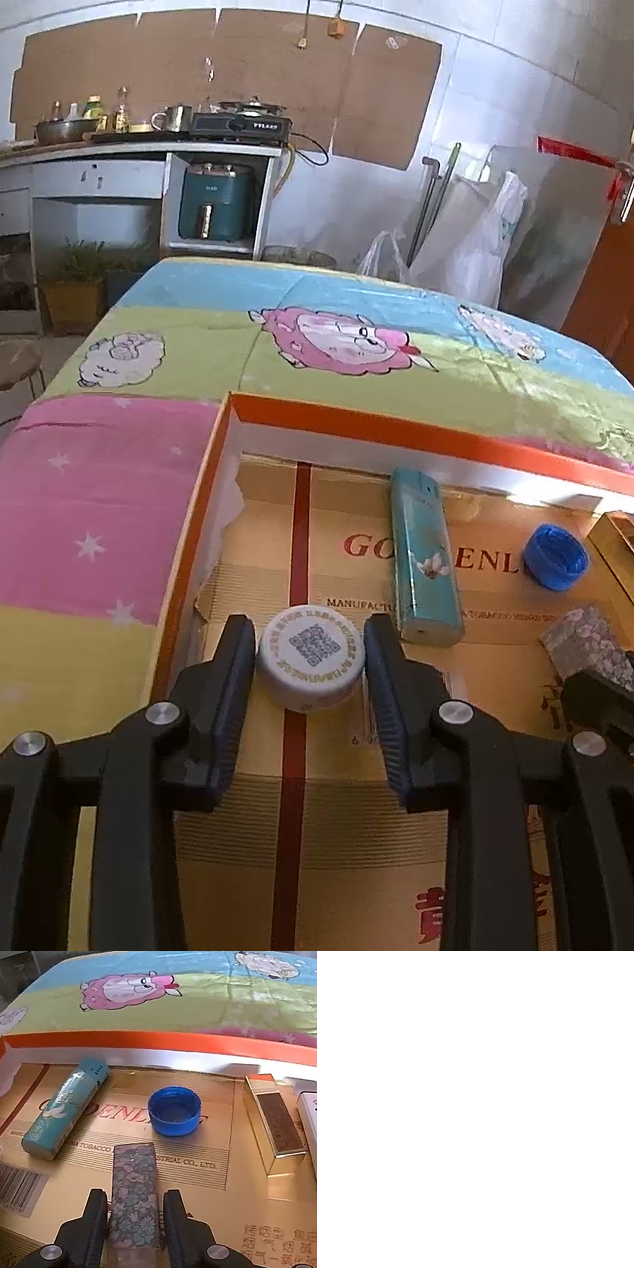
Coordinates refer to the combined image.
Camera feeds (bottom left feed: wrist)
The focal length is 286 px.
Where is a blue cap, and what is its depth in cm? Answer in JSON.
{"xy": [174, 1110], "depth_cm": 16.4}
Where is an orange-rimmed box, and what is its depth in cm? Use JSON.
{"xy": [189, 1039], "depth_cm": 17.3}
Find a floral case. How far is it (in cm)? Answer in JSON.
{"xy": [134, 1200], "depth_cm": 11.3}
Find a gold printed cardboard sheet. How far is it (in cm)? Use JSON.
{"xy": [281, 1223], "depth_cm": 11.7}
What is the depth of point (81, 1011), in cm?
28.5
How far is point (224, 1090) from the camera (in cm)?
17.6
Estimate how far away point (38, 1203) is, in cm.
14.0
